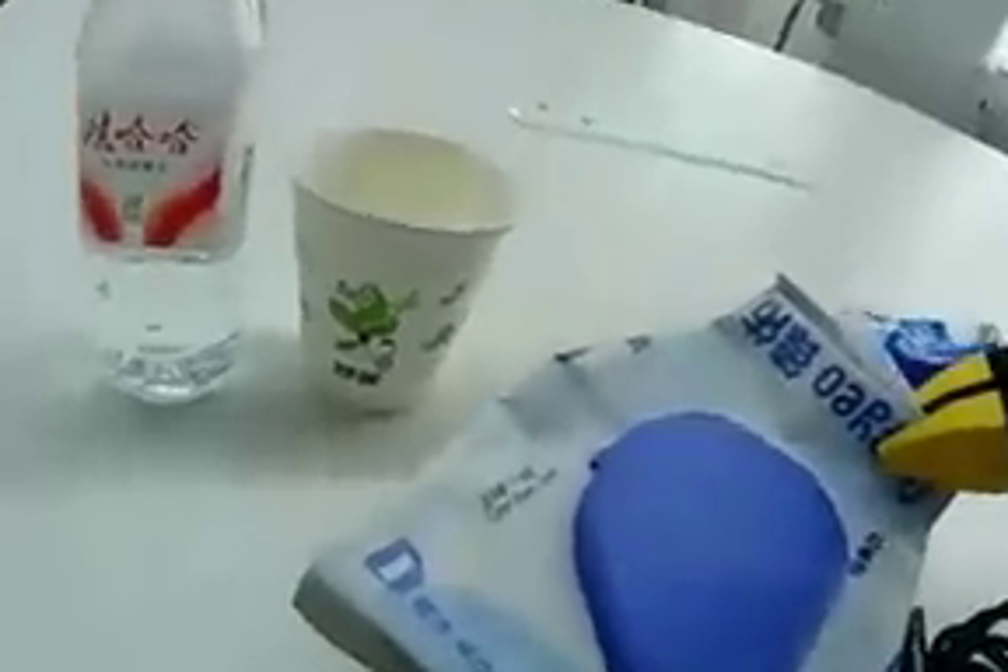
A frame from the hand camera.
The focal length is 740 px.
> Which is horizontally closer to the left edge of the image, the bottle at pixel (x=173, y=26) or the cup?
the bottle
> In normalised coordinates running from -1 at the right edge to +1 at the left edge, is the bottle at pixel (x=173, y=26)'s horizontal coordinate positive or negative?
positive
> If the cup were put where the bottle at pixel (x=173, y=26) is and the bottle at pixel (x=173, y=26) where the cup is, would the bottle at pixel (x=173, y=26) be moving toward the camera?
no
